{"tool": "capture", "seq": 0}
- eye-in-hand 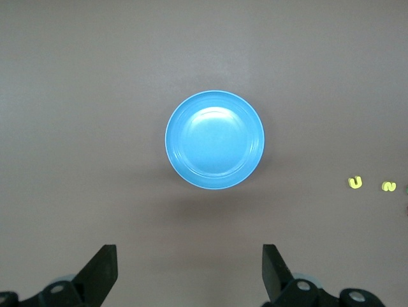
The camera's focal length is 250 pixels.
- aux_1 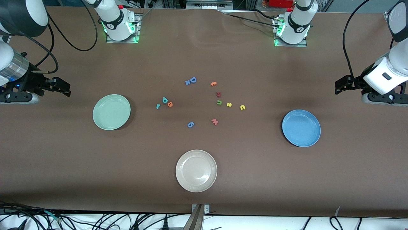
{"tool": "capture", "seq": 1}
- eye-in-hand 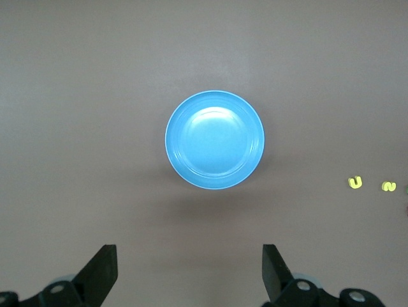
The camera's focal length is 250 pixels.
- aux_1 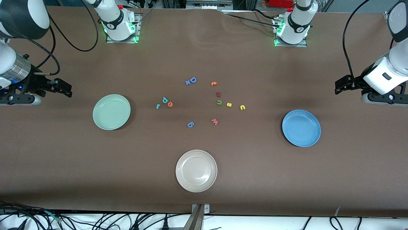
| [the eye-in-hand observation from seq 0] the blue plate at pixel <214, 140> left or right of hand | Right. |
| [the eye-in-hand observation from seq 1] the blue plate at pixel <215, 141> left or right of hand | Right. |
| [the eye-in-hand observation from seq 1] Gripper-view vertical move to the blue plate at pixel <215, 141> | Up. |
